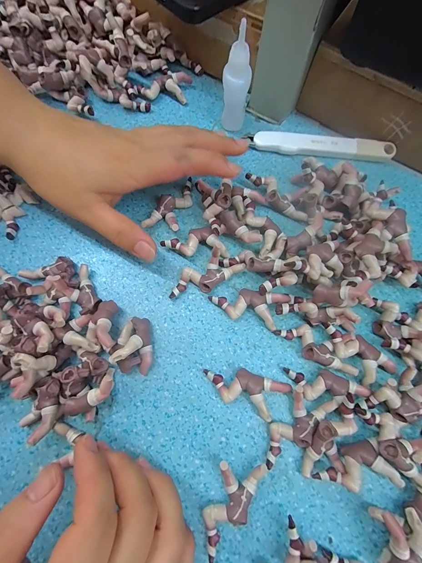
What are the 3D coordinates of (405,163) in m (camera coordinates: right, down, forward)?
(0.180, -0.109, 0.255)

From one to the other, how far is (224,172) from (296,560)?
23.6 cm

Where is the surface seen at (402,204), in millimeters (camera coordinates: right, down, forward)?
(170, -69, 245)

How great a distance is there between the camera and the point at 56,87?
253 mm

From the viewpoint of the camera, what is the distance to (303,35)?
7.84 inches

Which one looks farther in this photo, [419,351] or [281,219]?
[281,219]

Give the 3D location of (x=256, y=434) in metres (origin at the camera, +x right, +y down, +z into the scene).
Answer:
(0.031, 0.104, 0.188)

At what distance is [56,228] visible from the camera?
0.749 ft

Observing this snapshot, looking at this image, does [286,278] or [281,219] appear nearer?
[286,278]

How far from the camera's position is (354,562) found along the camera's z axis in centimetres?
16.5

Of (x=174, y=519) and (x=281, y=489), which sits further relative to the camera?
(x=281, y=489)

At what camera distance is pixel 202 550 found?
0.550 feet

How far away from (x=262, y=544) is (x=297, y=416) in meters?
0.077

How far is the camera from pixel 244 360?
20.2cm

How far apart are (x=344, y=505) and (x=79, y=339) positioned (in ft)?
0.669

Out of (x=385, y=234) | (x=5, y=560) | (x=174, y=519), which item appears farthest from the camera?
(x=385, y=234)

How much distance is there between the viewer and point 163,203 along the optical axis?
224 millimetres

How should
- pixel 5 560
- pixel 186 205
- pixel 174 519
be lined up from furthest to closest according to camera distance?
pixel 186 205 > pixel 174 519 > pixel 5 560

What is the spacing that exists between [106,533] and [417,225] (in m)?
0.299

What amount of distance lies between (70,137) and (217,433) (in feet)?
0.711

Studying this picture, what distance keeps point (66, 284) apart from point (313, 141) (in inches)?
9.41

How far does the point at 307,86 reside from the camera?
0.822 feet

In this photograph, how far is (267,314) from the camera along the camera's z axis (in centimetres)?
19.9
